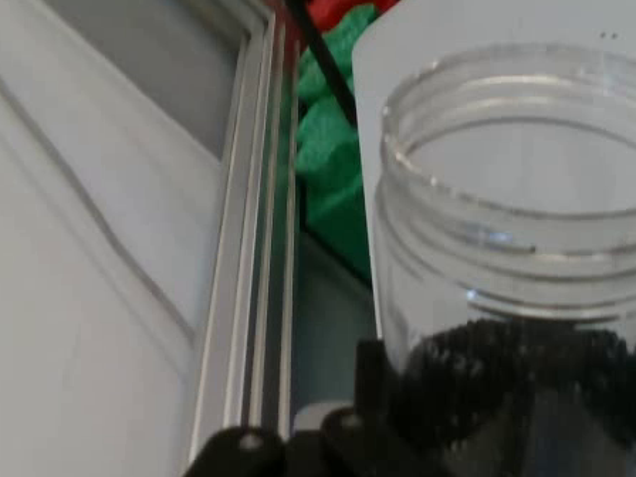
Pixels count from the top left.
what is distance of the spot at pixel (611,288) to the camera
~13.2 cm
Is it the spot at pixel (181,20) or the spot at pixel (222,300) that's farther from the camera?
the spot at pixel (181,20)
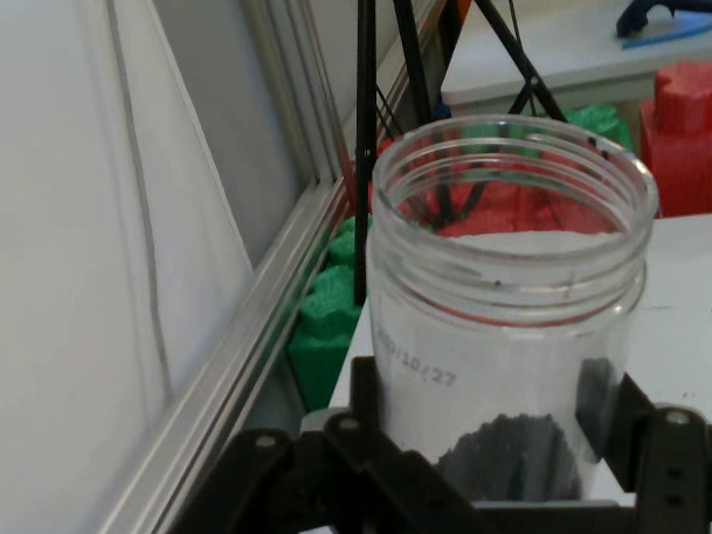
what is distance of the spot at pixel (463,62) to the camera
~146.1 cm
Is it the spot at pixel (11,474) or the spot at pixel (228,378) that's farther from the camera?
the spot at pixel (228,378)
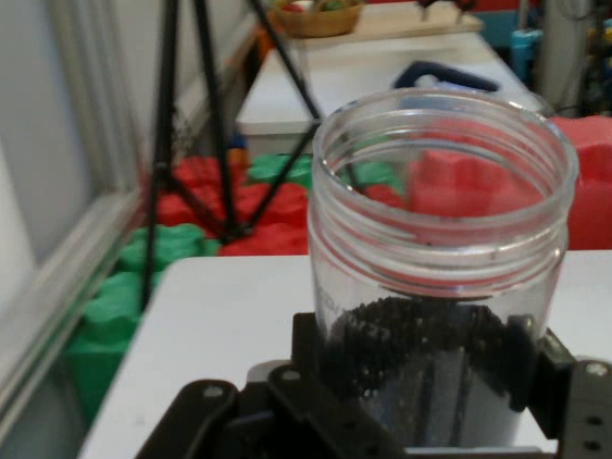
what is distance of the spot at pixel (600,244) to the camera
~87.0 cm
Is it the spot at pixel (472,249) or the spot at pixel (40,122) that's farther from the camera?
the spot at pixel (40,122)
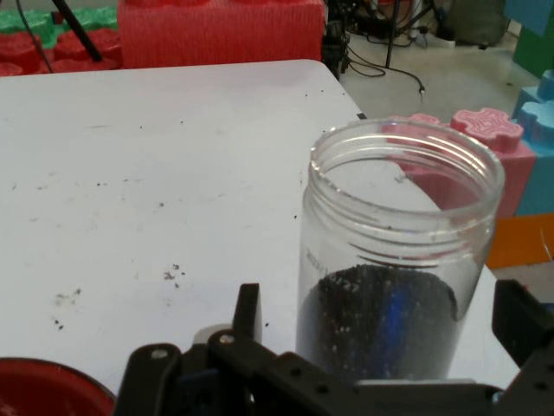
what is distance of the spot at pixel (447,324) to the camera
~18.0 cm
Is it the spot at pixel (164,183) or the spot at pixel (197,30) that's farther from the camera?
the spot at pixel (197,30)
